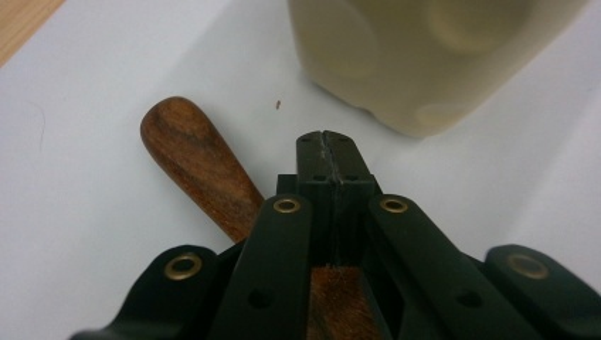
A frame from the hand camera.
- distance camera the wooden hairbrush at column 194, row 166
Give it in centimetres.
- The wooden hairbrush at column 194, row 166 sits about 12.1 centimetres away.
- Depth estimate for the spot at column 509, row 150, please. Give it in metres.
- 0.140 metres.
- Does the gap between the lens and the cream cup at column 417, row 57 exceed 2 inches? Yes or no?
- yes
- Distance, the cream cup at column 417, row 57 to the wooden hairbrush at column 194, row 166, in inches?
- ~3.5 inches
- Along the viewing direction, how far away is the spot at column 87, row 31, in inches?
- Roughly 6.9 inches from the viewpoint.
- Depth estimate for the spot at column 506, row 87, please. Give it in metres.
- 0.147 metres.
